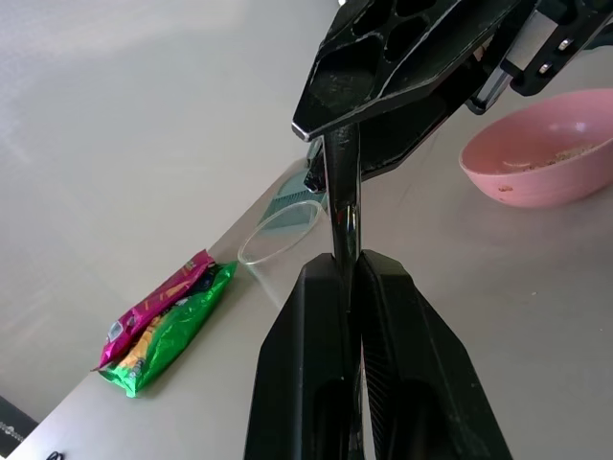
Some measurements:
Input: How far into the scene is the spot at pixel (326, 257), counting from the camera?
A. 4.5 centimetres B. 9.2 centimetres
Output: B.
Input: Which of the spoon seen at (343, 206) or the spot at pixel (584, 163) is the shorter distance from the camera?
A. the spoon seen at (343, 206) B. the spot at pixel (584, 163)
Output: A.
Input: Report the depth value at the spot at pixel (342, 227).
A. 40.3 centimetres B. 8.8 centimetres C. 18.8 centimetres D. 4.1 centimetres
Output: B.
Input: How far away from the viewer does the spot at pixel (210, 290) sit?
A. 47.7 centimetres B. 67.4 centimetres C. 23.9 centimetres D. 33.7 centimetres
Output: A.
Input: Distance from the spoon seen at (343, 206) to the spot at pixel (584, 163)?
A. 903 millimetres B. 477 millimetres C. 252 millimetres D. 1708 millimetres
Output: C.
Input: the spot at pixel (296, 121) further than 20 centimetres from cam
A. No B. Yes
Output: A.
